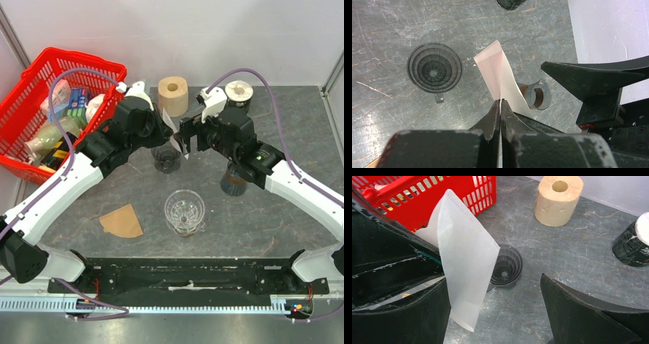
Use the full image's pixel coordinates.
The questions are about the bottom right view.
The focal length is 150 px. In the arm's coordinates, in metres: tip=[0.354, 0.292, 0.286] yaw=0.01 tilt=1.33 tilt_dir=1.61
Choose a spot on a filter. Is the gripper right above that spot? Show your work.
Filter: pixel (464, 263)
Spot straight below the gripper: (511, 310)
Error right in the image: about -0.031 m
Error up in the image: about 0.011 m
Image right, in the arm's axes = (cos(yaw), sin(yaw)) = (cos(0.01), sin(0.01)) = (1.000, 0.010)
Image up, in the arm's axes = (-sin(yaw), cos(yaw)) = (-0.010, 1.000)
Move = error right * image right + error up * image up = -0.031 * (1.000, 0.010) + 0.011 * (-0.010, 1.000) = (-0.031, 0.011) m
Goal = tip + move = (0.354, 0.292) + (-0.031, 0.011) = (0.323, 0.303) m
Length of the move = sqrt((-0.031)^2 + 0.011^2) = 0.033 m
Lined up (within 0.02 m)? 0.033 >= 0.02, so no
